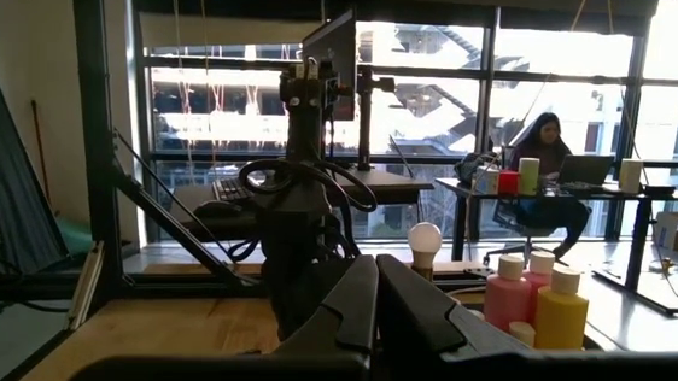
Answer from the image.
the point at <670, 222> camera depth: 3.56 m
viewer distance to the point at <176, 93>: 3.52 m
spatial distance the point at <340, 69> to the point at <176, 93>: 2.83 m
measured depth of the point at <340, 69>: 1.15 m
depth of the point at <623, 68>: 3.63 m
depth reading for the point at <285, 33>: 3.41 m
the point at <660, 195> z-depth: 2.41 m
